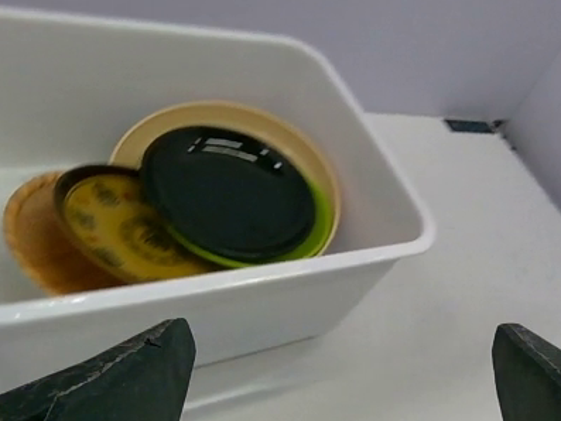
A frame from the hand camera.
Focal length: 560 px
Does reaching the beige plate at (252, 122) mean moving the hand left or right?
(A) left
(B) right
(A)
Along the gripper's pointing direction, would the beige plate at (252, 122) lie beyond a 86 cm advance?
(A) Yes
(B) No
(B)
